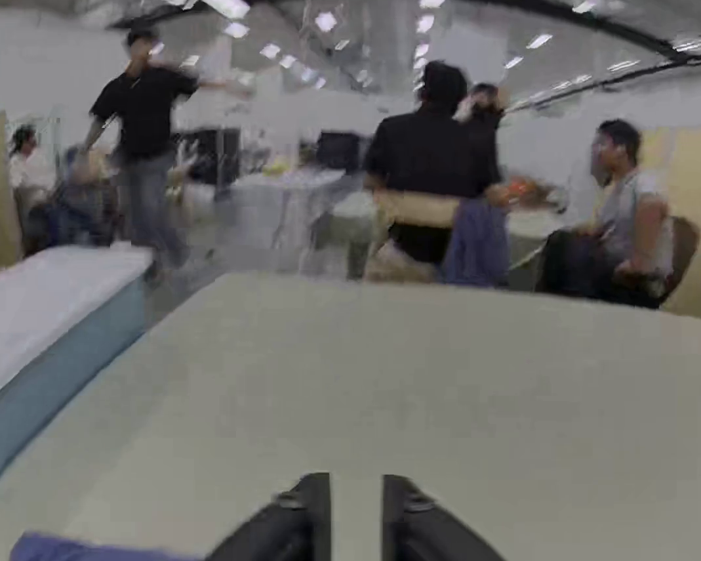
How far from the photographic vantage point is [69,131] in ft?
11.601

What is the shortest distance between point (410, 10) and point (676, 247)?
6740 mm

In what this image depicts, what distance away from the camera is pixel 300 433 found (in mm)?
518

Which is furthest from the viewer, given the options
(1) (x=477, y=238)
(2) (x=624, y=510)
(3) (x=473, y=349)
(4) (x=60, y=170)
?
(4) (x=60, y=170)

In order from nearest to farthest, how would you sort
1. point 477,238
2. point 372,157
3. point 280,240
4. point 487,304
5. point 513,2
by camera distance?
point 487,304 → point 477,238 → point 372,157 → point 280,240 → point 513,2

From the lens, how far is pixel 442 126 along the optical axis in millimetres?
1391

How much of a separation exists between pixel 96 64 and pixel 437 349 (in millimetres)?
6298

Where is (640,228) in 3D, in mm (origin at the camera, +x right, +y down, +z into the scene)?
(1142, -235, 1184)

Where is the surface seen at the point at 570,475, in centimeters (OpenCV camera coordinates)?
(31.7, 27.5, 42.6)

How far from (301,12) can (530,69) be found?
176.93 inches

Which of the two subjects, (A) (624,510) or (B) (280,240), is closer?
(A) (624,510)

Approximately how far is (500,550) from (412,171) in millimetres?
1300

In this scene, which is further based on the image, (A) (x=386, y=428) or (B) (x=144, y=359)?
(B) (x=144, y=359)

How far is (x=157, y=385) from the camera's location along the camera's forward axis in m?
0.597

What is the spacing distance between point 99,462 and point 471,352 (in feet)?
2.341

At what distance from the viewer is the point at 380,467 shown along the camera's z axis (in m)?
0.460

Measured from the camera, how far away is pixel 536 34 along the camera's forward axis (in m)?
5.659

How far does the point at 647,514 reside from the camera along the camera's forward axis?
0.334m

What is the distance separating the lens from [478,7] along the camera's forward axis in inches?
207.32

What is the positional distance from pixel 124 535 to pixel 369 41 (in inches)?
298.22

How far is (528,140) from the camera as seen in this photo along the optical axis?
638.6 cm

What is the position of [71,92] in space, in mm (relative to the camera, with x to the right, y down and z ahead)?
(-3808, -2657, 3800)

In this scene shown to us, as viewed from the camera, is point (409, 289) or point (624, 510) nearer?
point (624, 510)
